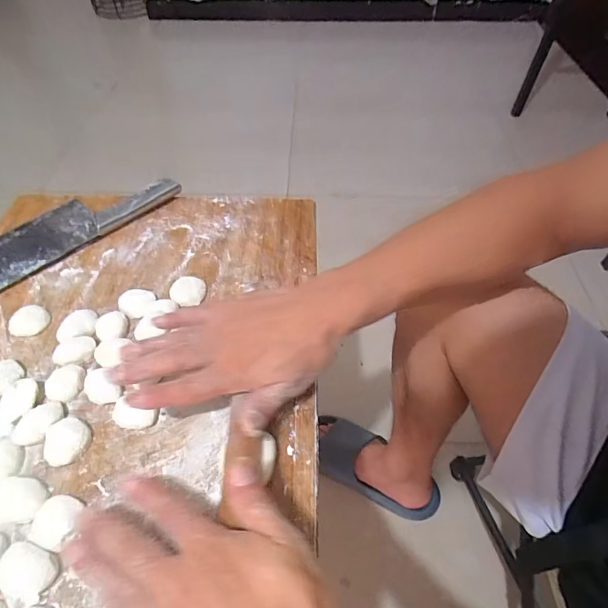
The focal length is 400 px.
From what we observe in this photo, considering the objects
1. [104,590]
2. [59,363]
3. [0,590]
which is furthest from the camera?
[59,363]

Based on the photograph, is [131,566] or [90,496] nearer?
[131,566]

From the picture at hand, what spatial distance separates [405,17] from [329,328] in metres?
2.649

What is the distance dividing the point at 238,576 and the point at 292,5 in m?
2.783

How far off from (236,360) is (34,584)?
20.0 cm

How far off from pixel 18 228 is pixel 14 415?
10.31 inches

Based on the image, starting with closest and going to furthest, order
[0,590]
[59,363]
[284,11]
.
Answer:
[0,590] → [59,363] → [284,11]

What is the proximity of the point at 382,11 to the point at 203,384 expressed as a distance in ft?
8.844

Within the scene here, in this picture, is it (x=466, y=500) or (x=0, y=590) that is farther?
(x=466, y=500)

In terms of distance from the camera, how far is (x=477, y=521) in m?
0.703

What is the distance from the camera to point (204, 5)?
230.4cm

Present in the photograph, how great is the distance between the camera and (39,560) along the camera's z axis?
10.50 inches

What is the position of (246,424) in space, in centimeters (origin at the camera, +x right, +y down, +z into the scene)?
(-4.1, 8.6, 28.2)

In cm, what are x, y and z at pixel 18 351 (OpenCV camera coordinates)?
(-27.6, 4.6, 38.5)

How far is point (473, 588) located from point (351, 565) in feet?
0.672

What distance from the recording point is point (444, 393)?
0.504 metres

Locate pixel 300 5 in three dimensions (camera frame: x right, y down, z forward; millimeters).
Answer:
(-22, -1720, 2407)

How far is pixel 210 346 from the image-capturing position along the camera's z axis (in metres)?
0.321

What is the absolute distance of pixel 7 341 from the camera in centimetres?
39.0

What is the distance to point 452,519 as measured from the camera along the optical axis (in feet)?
2.332

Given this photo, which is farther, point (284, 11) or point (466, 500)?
point (284, 11)

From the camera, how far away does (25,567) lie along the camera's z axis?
0.866 feet

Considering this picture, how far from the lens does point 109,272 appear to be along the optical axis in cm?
44.8
